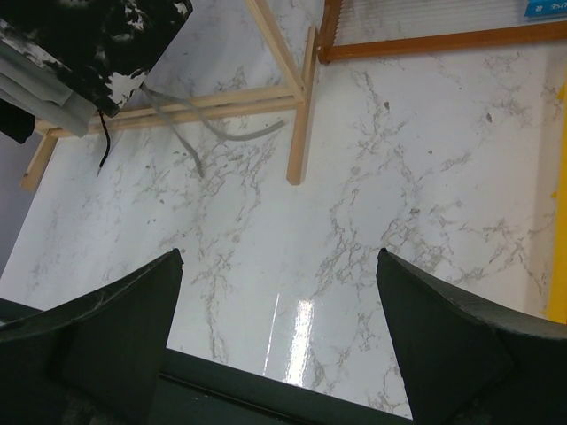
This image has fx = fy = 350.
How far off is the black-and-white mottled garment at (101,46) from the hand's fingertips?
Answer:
0.41 m
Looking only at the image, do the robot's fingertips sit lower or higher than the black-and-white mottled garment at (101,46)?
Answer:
lower
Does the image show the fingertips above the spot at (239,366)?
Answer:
yes
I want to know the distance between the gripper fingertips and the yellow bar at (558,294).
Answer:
0.33 m
